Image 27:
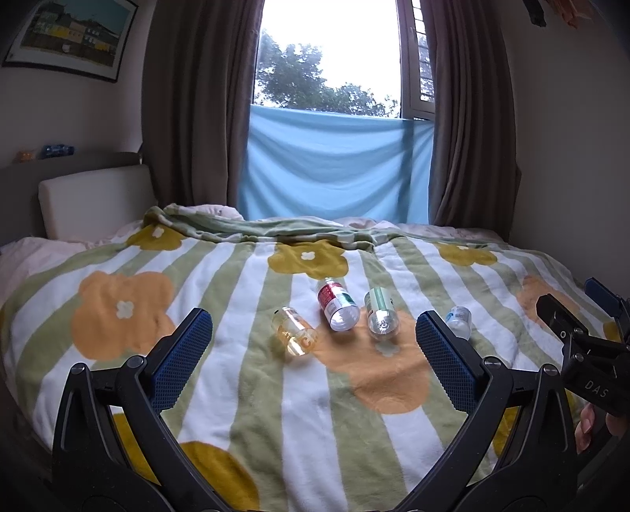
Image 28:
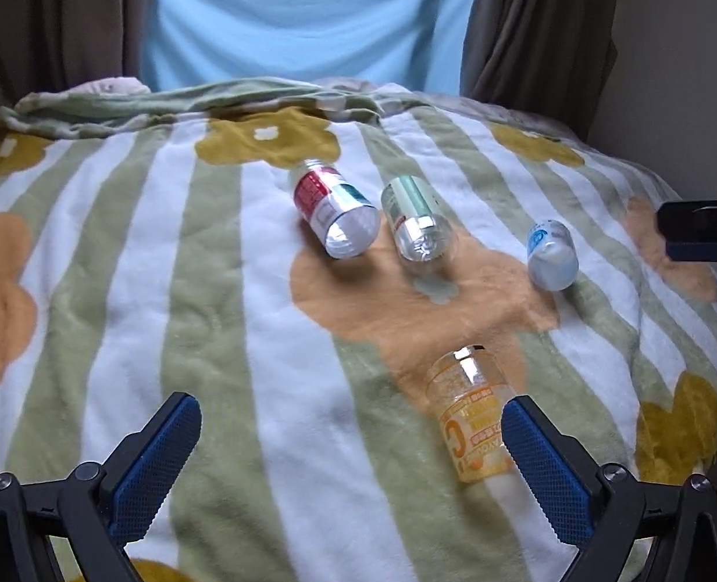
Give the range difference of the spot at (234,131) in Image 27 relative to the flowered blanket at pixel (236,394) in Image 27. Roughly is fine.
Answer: About 726 millimetres.
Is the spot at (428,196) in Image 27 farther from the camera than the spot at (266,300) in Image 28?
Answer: Yes.
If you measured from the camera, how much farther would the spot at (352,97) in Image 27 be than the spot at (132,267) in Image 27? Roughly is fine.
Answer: About 674 millimetres.
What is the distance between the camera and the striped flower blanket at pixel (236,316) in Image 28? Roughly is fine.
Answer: About 293 millimetres.
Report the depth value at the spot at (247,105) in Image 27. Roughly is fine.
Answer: About 997 millimetres.
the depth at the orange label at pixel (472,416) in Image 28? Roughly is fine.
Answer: About 203 millimetres.
